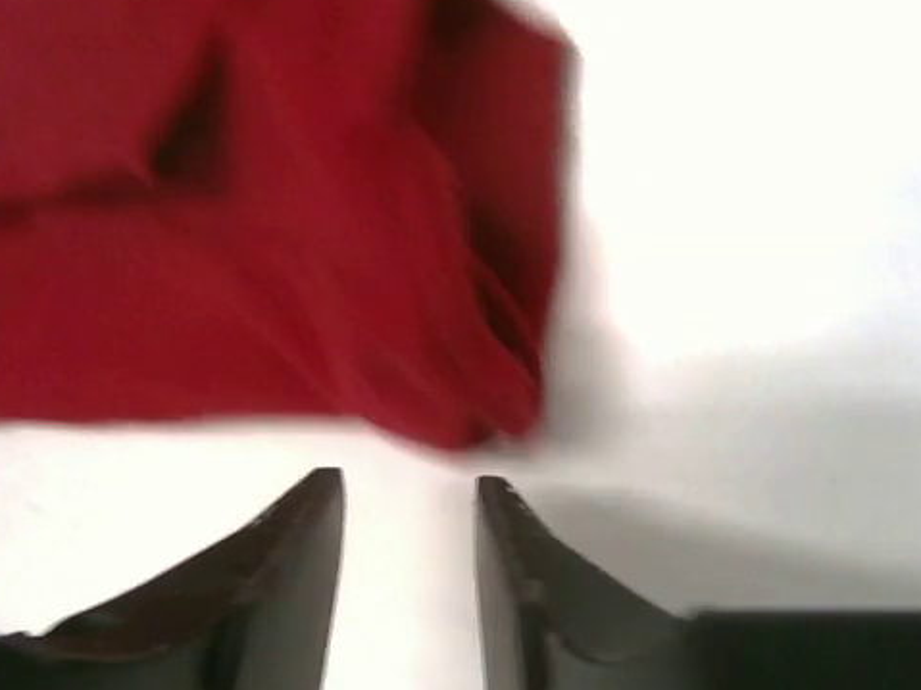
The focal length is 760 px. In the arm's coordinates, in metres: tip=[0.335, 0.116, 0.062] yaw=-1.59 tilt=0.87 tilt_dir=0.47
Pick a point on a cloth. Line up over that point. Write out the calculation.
Cloth: pixel (143, 179)
Where the gripper would land: (506, 454)
Gap right in the picture ~ -0.095 m
Gap up in the picture ~ 0.070 m
Picture right, in the arm's axes = (cos(yaw), sin(yaw)) = (cos(-1.59), sin(-1.59)) = (-0.019, -1.000)
Picture up, in the arm's axes = (-sin(yaw), cos(yaw)) = (1.000, -0.019)
Move = gap right * picture right + gap up * picture up = -0.095 * (-0.019, -1.000) + 0.070 * (1.000, -0.019) = (0.072, 0.094) m
New position = tip + move = (0.335, 0.116) + (0.072, 0.094) = (0.407, 0.210) m
Length of the move = sqrt(0.072**2 + 0.094**2) = 0.118 m
Lined up before moving (within 0.02 m)? 0.118 >= 0.02, so no
